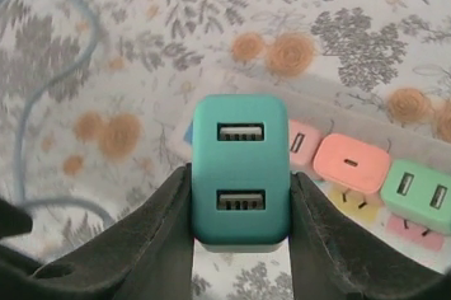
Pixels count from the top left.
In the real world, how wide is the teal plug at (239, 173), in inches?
1.0 in
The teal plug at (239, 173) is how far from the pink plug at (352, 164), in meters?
0.168 m
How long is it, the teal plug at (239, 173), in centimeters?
4.2 cm
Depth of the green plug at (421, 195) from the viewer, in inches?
10.4 in
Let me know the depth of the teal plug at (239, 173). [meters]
0.132 m
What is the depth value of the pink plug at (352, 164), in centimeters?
28.8 cm
